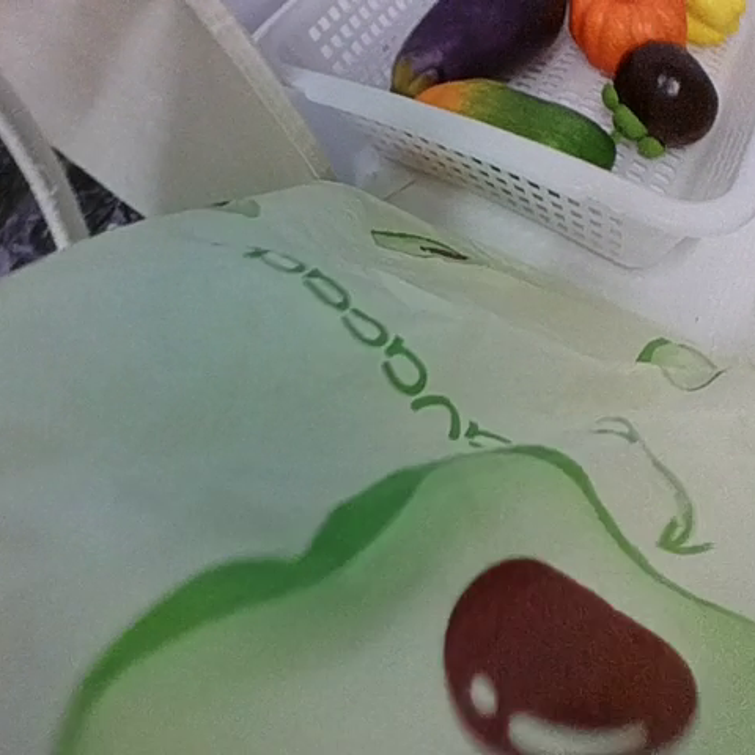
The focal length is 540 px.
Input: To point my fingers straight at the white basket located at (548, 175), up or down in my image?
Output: Up.
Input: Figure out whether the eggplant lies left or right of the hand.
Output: Right.
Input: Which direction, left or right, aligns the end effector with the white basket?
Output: Right.
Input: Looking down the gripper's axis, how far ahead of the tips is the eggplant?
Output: 271 mm.
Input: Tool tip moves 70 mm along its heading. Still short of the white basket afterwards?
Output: Yes.
